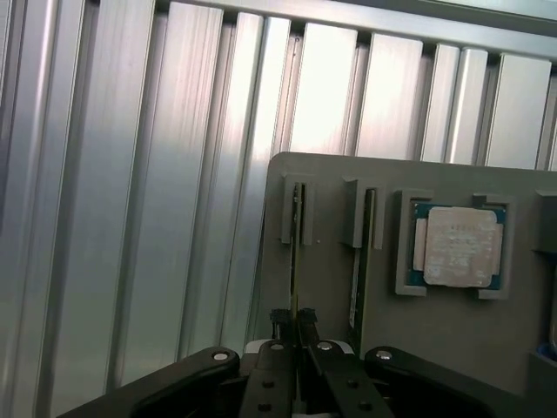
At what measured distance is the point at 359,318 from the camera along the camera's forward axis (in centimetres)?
17.9

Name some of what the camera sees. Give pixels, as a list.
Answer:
- ram [296,252]

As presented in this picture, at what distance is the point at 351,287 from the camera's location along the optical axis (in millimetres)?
196

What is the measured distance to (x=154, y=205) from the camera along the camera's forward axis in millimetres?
201

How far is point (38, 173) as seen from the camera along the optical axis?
0.650 feet

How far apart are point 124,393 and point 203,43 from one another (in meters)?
0.186

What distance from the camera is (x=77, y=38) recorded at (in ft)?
0.649

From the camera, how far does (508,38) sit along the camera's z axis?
0.674 ft

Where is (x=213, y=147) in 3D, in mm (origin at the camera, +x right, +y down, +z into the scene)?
(-38, -39, 203)

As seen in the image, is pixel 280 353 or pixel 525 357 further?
pixel 525 357

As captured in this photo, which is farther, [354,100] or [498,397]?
[354,100]

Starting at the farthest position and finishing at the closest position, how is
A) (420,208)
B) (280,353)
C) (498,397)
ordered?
(420,208) > (280,353) > (498,397)

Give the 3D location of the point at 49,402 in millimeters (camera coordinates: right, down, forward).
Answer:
(-136, 113, 202)

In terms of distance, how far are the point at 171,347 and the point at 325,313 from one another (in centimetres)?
9.4

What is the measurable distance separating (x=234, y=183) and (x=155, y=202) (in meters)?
0.048

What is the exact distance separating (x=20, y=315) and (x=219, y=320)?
117 millimetres

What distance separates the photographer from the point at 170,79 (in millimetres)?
200

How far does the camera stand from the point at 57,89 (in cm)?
19.8
